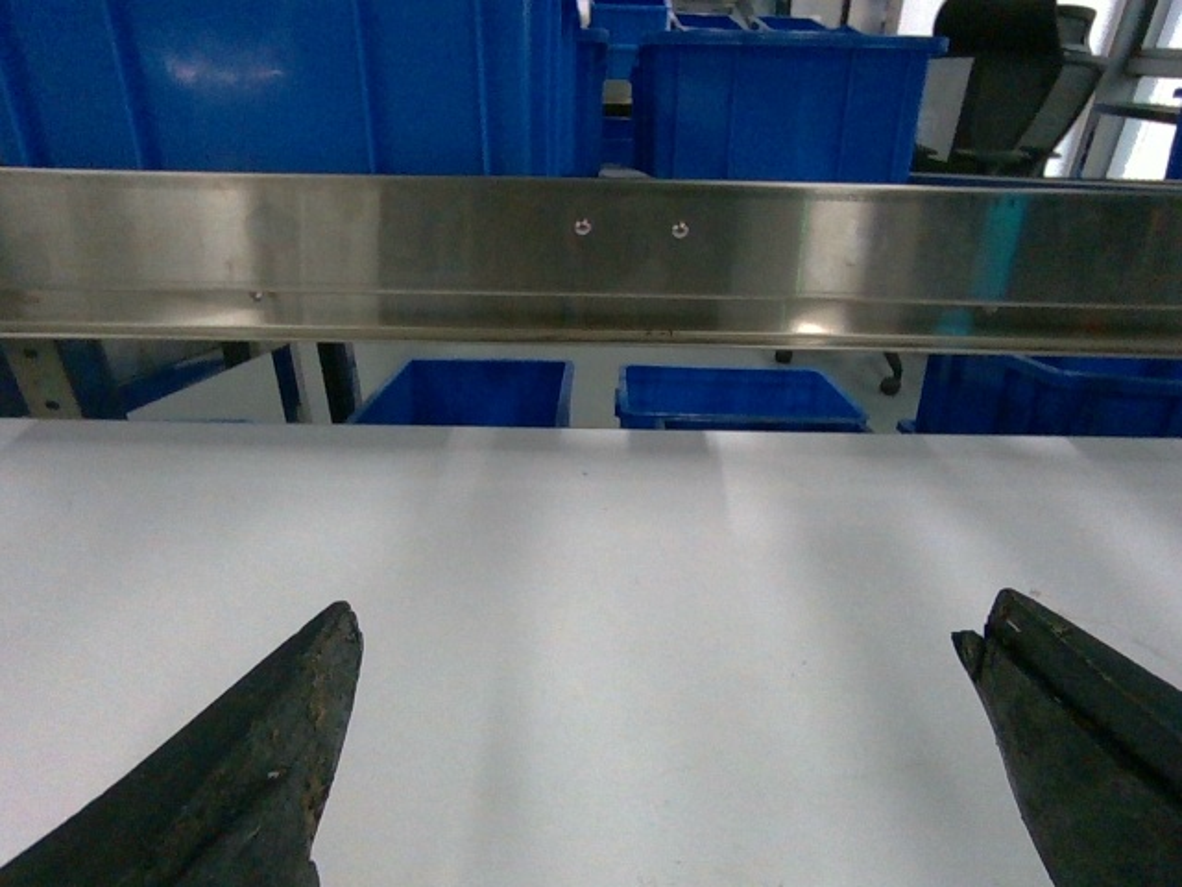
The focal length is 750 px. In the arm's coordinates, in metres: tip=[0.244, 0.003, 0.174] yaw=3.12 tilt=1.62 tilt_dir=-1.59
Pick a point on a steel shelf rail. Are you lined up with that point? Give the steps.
Steel shelf rail: at (553, 250)
Where the gripper would land if lowered vertically: below the picture
Gap right in the picture ~ -0.043 m
Gap up in the picture ~ 0.369 m
Picture right, in the arm's axes = (cos(yaw), sin(yaw)) = (cos(3.12), sin(3.12)) = (-1.000, 0.022)
Picture up, in the arm's axes = (-sin(yaw), cos(yaw)) = (-0.022, -1.000)
Move = gap right * picture right + gap up * picture up = -0.043 * (-1.000, 0.022) + 0.369 * (-0.022, -1.000) = (0.035, -0.370) m
New position = tip + move = (0.244, 0.003) + (0.035, -0.370) = (0.279, -0.367) m
Length of the move = sqrt(0.035**2 + (-0.370)**2) = 0.372 m
Lined up (within 0.02 m)? 0.372 >= 0.02, so no
